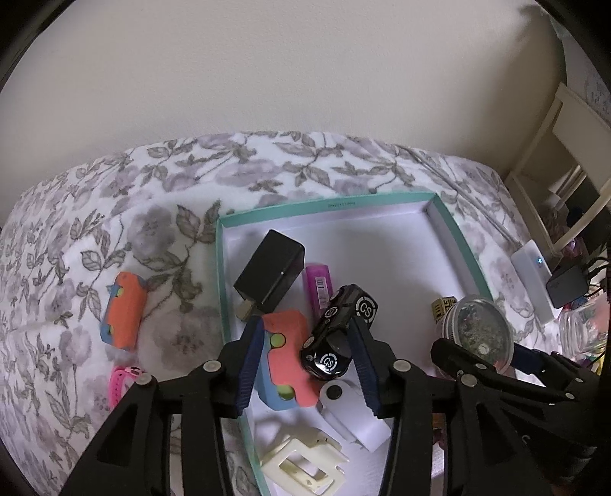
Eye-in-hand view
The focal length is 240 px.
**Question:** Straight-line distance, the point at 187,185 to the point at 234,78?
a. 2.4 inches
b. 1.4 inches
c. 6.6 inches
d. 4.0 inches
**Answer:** c

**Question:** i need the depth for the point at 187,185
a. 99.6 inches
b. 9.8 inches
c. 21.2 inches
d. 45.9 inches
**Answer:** b

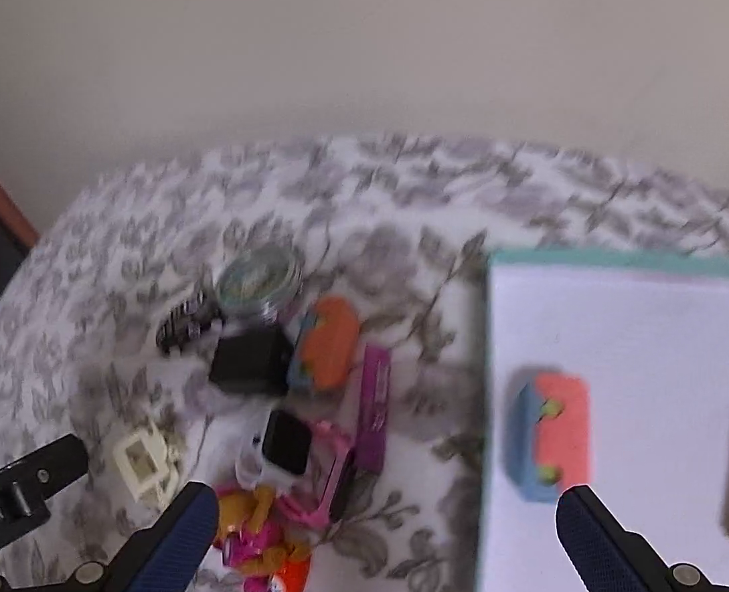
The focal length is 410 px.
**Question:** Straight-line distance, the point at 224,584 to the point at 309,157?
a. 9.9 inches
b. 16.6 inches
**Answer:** b

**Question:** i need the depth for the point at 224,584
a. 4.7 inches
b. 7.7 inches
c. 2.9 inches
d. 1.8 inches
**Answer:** b

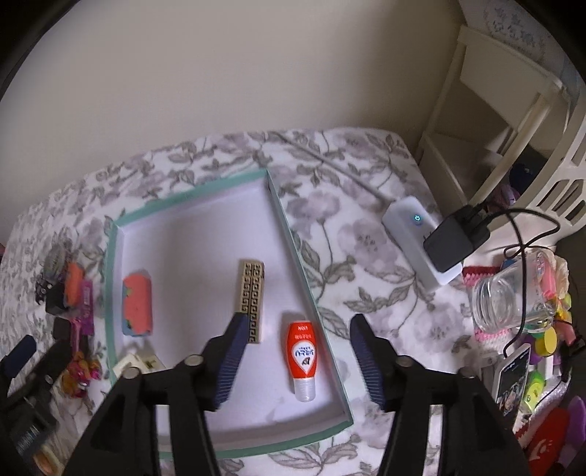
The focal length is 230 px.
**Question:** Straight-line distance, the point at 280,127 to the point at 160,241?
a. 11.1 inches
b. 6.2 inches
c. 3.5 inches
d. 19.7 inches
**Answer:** a

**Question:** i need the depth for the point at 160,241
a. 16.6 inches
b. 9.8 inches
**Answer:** b

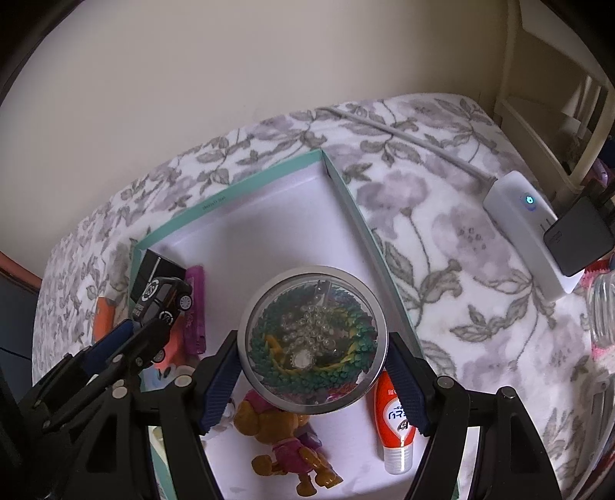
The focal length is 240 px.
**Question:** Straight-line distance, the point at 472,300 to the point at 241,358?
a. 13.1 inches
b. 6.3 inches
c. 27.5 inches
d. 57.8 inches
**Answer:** b

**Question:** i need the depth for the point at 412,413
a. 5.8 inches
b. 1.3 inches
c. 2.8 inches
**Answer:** c

